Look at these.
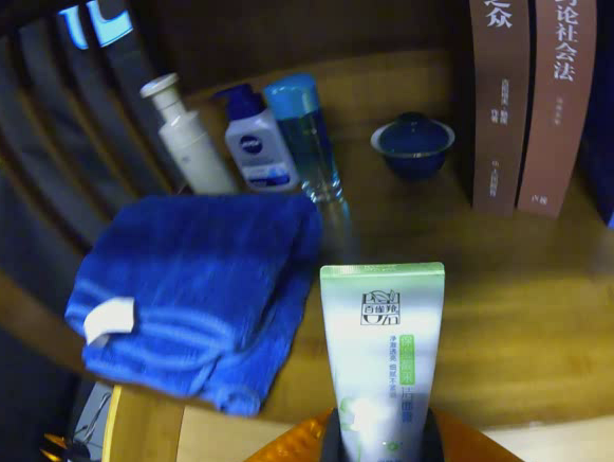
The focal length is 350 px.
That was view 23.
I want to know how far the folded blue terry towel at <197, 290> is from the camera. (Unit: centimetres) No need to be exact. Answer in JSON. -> {"answer_cm": 21}
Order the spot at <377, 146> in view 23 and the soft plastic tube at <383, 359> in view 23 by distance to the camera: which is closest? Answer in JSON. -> {"answer": "soft plastic tube at <383, 359> in view 23"}
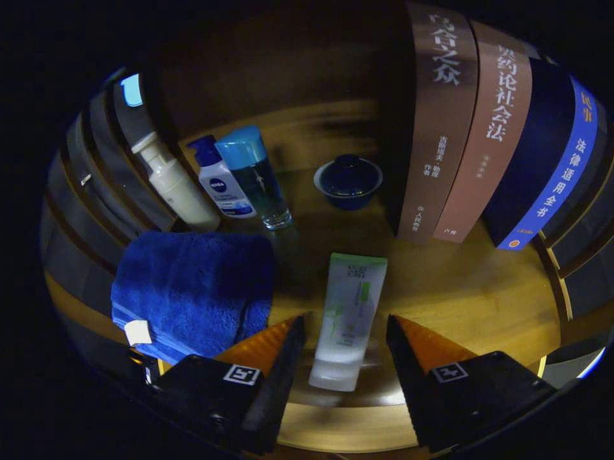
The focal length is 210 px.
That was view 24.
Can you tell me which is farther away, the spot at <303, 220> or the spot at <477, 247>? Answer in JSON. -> {"answer": "spot at <303, 220>"}
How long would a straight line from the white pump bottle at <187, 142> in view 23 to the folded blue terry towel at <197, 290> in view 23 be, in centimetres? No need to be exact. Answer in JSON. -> {"answer_cm": 17}
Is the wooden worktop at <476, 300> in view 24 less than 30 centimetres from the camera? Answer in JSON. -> {"answer": true}
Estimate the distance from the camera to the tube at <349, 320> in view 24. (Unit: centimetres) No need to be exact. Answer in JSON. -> {"answer_cm": 15}
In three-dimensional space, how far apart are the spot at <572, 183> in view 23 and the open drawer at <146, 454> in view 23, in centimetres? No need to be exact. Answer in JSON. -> {"answer_cm": 51}
